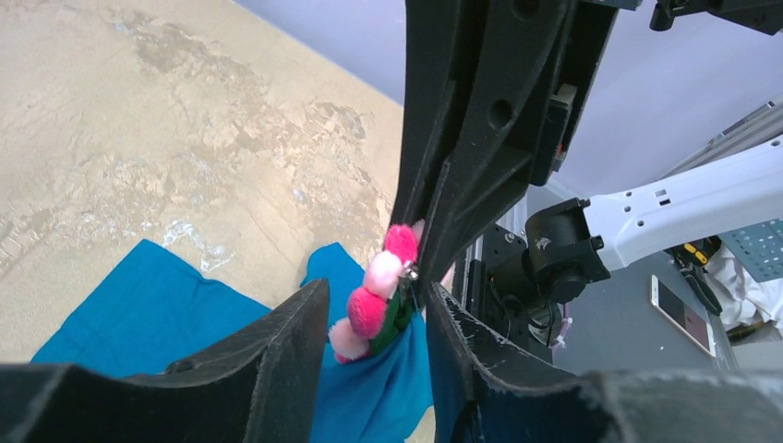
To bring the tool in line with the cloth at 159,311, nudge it left.
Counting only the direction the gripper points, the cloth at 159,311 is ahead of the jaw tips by 0.072 metres.
